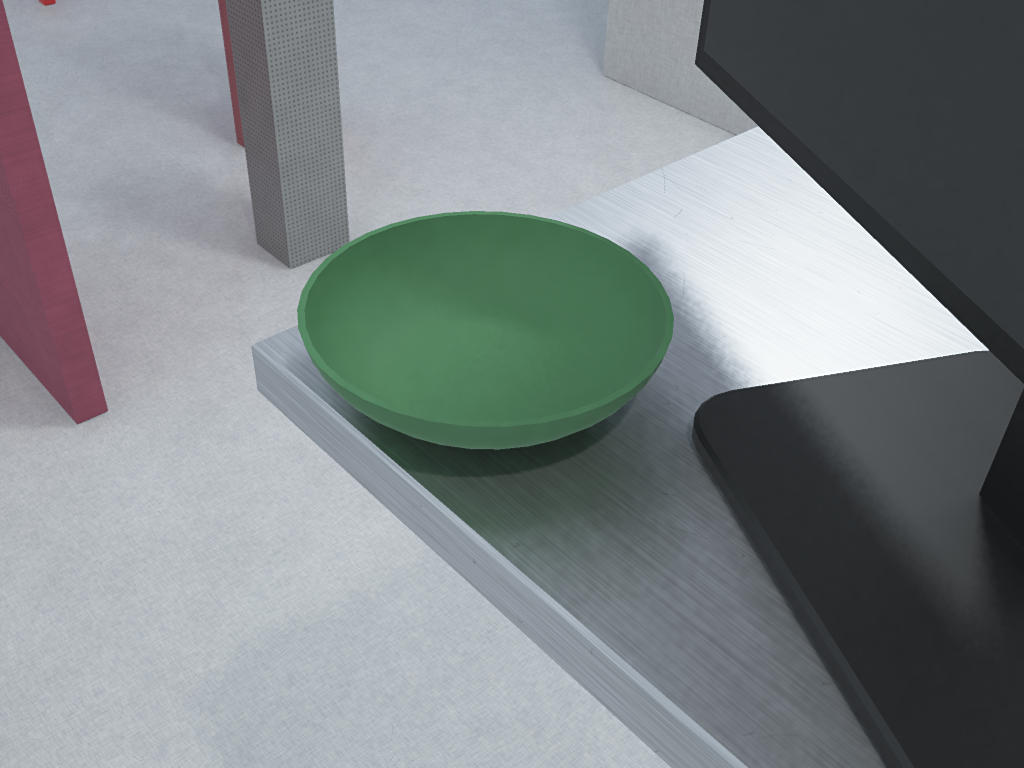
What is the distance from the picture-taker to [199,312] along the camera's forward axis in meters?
1.809

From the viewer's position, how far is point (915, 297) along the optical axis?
53.6 centimetres

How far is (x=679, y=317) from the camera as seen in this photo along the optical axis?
0.516 metres

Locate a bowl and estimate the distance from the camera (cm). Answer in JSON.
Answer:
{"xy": [485, 327], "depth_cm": 49.7}

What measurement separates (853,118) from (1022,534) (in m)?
0.175

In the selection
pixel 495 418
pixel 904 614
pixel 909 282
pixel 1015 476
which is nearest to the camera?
pixel 904 614

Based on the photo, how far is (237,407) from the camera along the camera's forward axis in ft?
5.323

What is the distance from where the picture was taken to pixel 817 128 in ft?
1.529

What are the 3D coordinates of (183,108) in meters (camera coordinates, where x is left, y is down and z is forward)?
(0.731, -0.613, 2.416)

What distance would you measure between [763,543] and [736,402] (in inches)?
3.05

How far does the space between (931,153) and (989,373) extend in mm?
124

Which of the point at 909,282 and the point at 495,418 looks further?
the point at 909,282

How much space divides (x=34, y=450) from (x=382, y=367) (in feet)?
4.056

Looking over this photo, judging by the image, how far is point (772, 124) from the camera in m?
0.504

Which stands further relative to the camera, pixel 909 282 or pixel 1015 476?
pixel 909 282

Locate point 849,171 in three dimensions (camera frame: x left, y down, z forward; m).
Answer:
(-0.139, -0.088, 0.447)

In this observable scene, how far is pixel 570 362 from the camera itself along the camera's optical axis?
0.478 metres

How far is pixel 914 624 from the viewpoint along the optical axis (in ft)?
1.189
